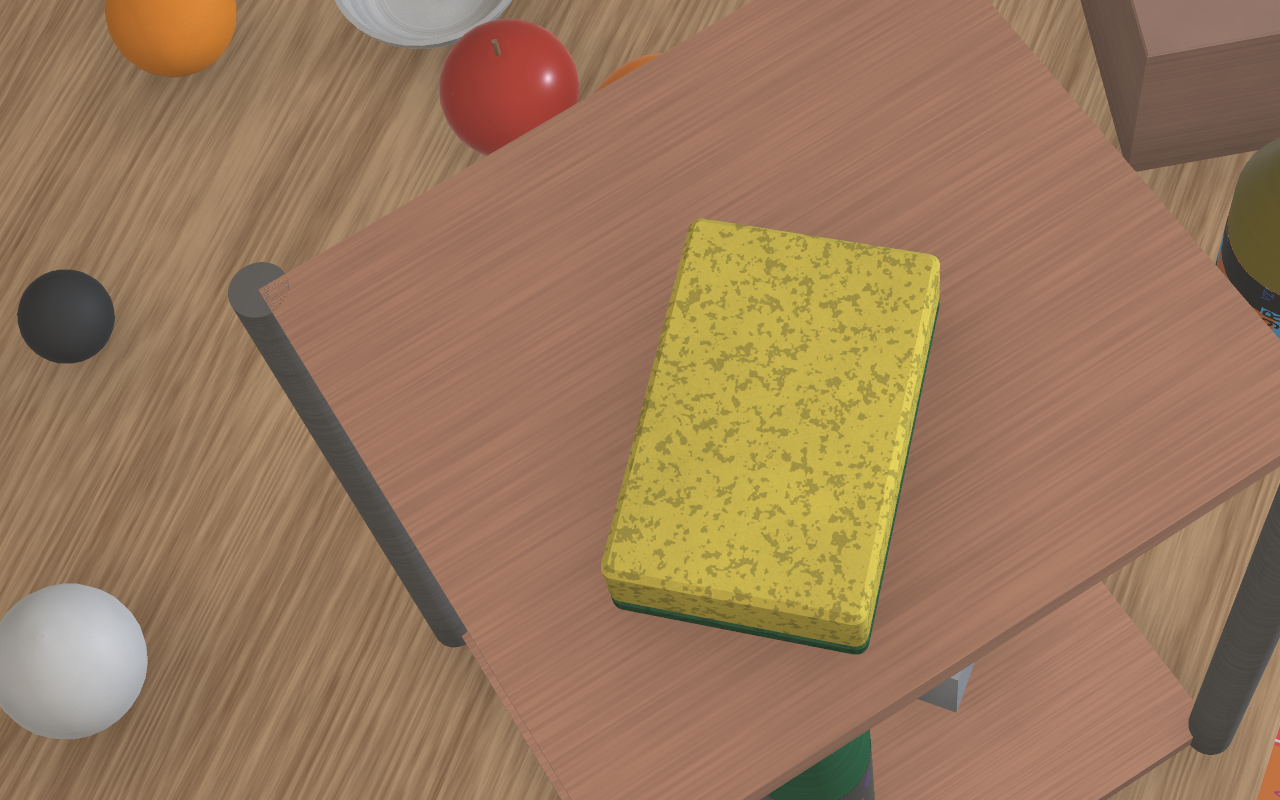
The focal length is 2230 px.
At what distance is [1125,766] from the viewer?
0.883m

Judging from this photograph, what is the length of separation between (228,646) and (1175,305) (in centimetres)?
48.2

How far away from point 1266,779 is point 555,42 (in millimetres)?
907

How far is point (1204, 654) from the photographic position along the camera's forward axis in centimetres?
90.8

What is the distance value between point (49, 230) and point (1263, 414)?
2.090 ft

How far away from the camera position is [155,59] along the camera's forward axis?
1.048 m

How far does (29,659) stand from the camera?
89.7 cm

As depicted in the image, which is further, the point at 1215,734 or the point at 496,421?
the point at 1215,734

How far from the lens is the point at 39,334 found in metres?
0.992

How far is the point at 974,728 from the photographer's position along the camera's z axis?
896 mm

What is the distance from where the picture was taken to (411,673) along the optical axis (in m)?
0.943

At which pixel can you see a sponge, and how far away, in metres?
[774,435], 0.597 metres

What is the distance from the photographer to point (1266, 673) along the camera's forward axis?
2.959 ft

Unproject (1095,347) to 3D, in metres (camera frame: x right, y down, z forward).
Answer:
(0.128, -0.015, 0.628)

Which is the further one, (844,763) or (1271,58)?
(1271,58)

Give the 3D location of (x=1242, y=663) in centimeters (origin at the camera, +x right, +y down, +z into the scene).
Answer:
(21.2, 9.3, 78.5)

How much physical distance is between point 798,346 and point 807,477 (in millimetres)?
39

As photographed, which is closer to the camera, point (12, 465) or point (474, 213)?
point (474, 213)
